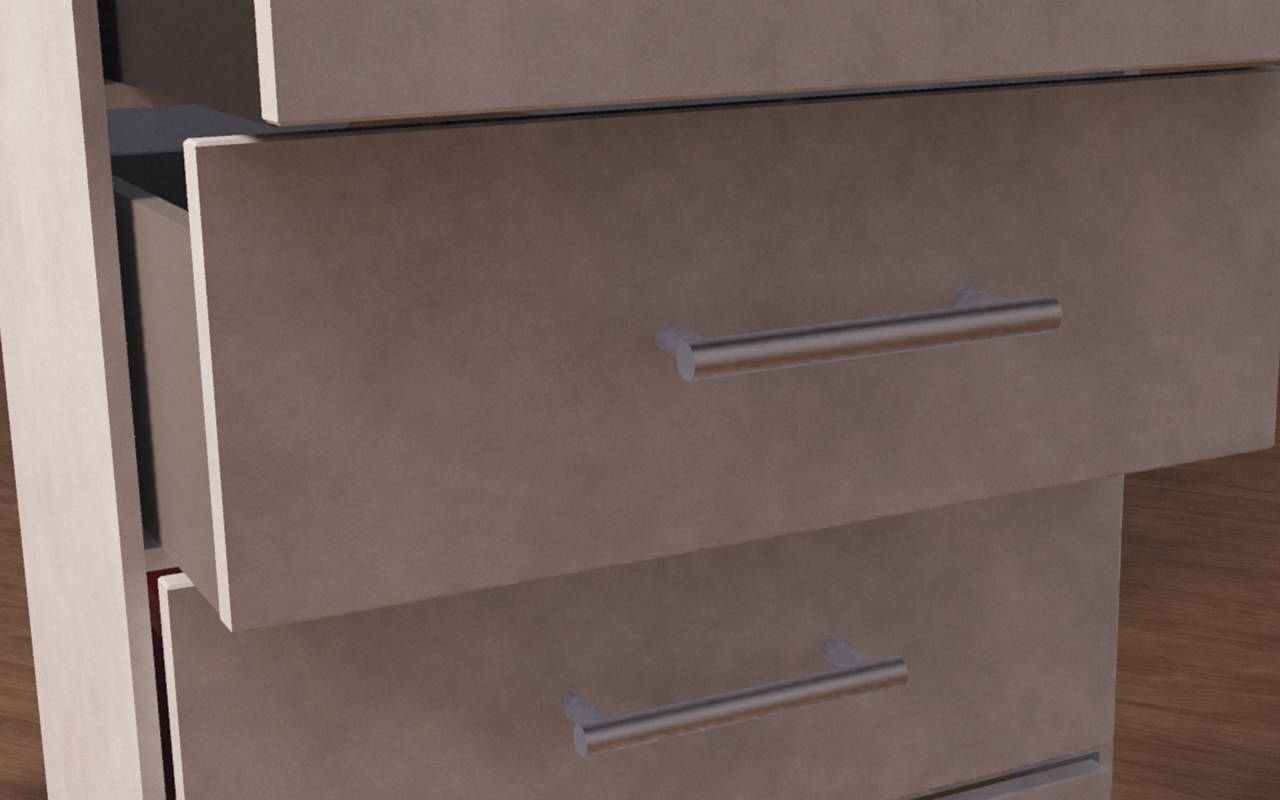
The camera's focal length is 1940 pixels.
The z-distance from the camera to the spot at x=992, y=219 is 60.7 cm.
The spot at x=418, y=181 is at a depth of 52.0 cm.
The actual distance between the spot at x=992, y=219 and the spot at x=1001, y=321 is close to 4.8 cm.
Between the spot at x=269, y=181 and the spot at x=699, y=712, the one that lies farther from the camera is the spot at x=699, y=712.
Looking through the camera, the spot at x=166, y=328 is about 55.8 cm away.
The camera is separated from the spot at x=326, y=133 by 50.7 cm.
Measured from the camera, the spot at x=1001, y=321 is 57.3 cm away.
